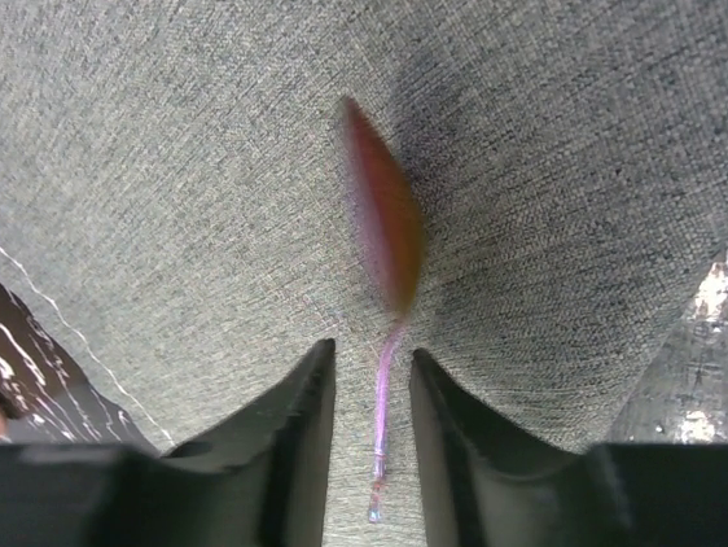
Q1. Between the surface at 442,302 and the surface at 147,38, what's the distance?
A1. 4.3 in.

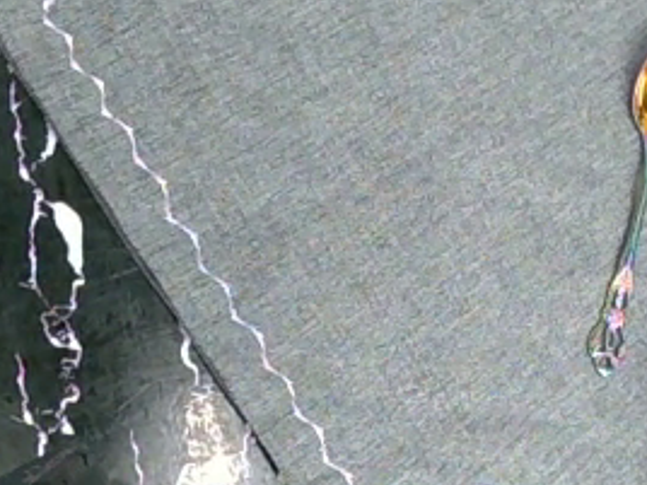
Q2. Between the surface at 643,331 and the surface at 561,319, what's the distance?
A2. 1.7 in.

